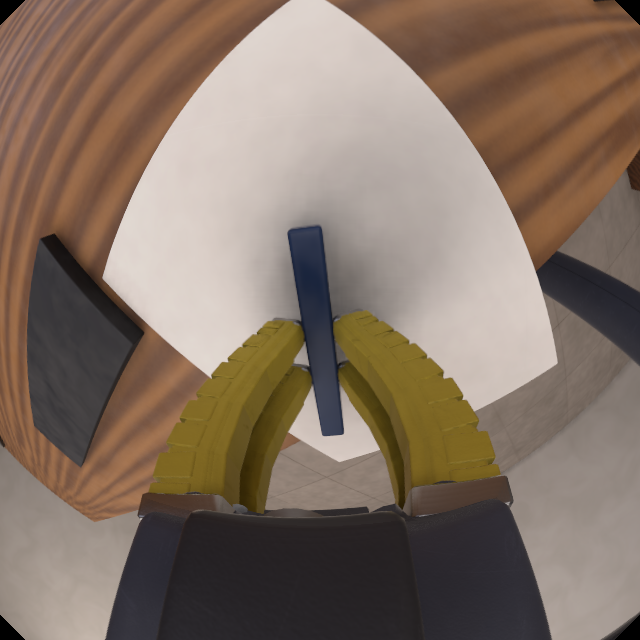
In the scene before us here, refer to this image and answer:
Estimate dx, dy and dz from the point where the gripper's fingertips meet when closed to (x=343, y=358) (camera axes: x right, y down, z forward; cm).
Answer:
(1.6, 0.9, 3.9)

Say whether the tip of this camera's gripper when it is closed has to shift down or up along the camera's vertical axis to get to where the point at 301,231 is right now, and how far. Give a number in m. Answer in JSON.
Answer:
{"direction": "up", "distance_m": 0.057}

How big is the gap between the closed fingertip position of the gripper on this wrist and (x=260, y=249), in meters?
0.069

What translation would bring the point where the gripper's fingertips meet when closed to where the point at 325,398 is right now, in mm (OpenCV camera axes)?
(2, 30, 10)

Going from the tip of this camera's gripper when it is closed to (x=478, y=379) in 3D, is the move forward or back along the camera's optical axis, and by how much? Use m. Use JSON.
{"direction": "forward", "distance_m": 0.036}

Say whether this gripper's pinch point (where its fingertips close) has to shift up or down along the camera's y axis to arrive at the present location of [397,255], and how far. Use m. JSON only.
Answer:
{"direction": "up", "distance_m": 0.054}

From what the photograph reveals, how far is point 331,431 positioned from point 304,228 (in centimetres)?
13.3

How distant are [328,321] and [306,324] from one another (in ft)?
0.037

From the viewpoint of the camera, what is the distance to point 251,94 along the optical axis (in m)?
0.096

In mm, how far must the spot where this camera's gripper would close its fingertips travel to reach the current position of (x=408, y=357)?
61

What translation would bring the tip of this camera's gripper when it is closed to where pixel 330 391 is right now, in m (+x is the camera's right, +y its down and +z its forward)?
(0.005, 0.025, 0.008)

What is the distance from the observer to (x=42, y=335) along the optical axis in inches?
7.16

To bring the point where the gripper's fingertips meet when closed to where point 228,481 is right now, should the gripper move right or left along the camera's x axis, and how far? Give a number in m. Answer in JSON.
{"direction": "left", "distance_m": 0.027}

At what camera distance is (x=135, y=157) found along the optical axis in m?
0.134

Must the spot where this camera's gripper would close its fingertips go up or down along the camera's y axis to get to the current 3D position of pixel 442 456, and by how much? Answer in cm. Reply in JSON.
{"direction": "down", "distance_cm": 1.7}

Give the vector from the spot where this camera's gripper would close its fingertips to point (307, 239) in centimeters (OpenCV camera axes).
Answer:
(-0.7, -5.4, -3.3)

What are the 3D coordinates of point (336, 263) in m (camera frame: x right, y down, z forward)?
(0.009, -0.032, 0.146)

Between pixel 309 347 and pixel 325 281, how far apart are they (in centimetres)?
3.8

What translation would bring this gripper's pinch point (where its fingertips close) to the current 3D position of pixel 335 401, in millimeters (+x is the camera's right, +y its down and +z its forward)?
(9, 32, 12)

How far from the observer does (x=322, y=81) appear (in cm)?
9.0
